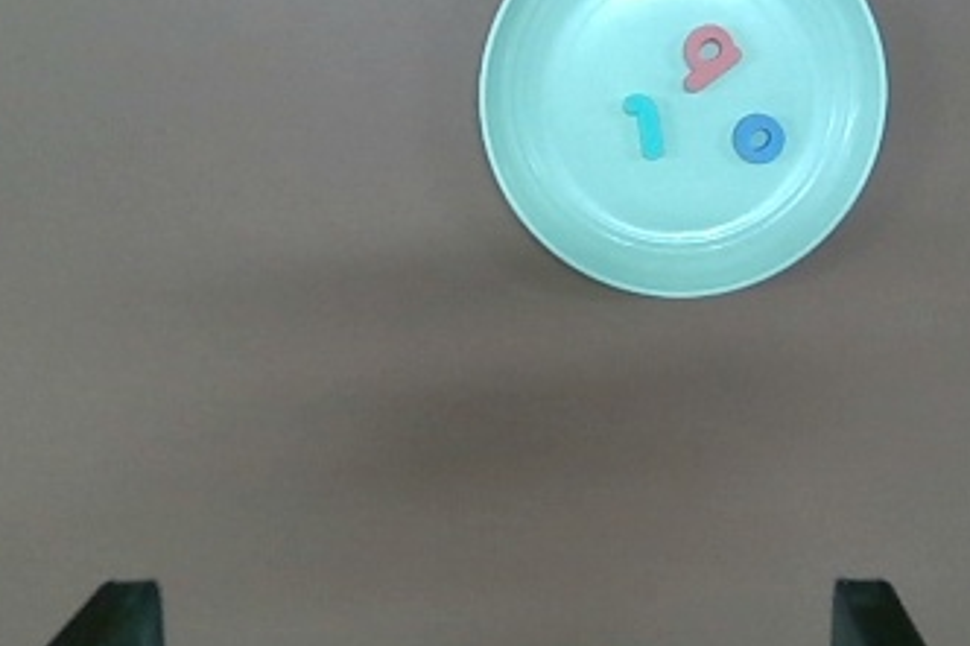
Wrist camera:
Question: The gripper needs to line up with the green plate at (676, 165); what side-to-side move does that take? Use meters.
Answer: right: 0.062 meters

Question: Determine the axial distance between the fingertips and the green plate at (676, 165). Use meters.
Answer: 0.413 meters

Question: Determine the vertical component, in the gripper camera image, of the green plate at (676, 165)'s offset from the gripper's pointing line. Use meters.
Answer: up: 0.032 meters

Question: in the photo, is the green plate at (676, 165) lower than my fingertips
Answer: no

